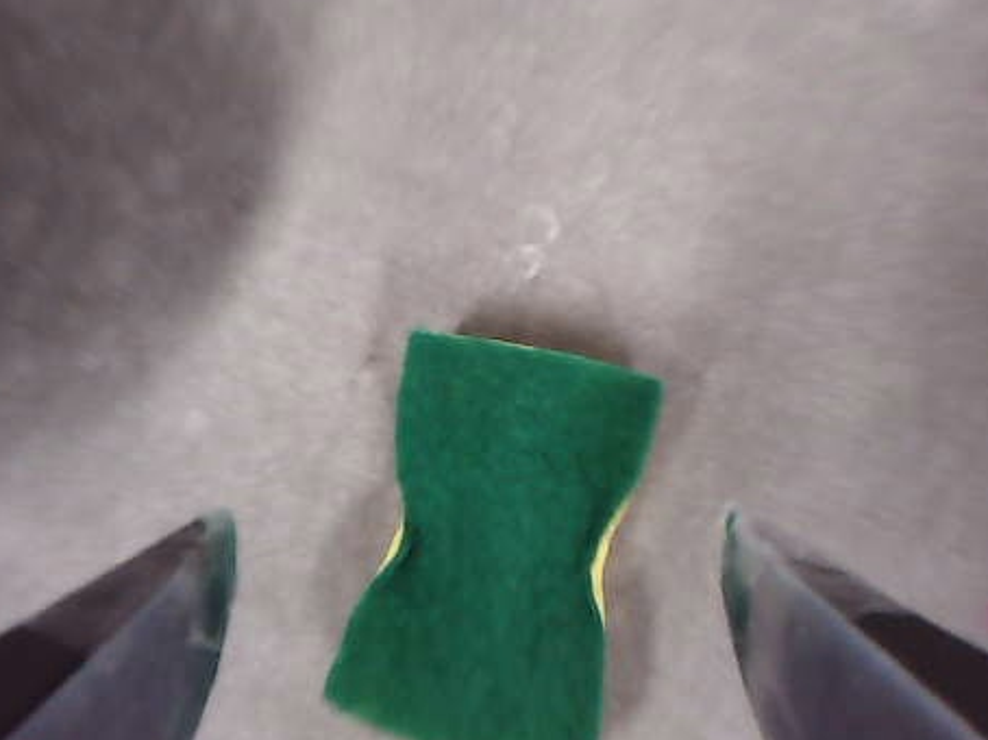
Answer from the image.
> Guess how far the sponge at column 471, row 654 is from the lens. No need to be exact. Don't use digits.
Twenty-four centimetres.
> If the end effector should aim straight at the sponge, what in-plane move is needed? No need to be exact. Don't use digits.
Zero centimetres to the left, then eight centimetres down.
